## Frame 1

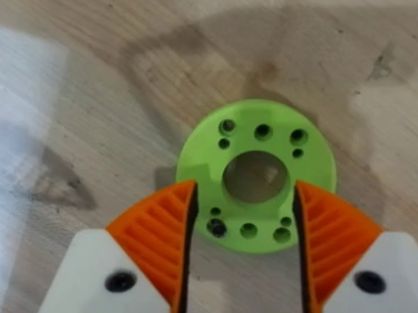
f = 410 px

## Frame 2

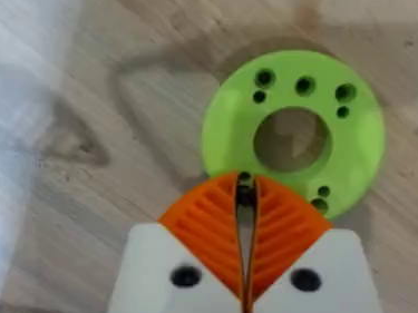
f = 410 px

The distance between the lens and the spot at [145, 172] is 8.9 in.
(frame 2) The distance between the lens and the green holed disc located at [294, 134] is 8.4 in.
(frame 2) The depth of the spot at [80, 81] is 8.5 in.
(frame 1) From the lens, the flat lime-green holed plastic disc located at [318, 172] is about 8.9 in away.
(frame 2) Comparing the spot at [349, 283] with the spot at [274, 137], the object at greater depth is the spot at [274, 137].
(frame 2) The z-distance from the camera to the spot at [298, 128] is 8.4 in.
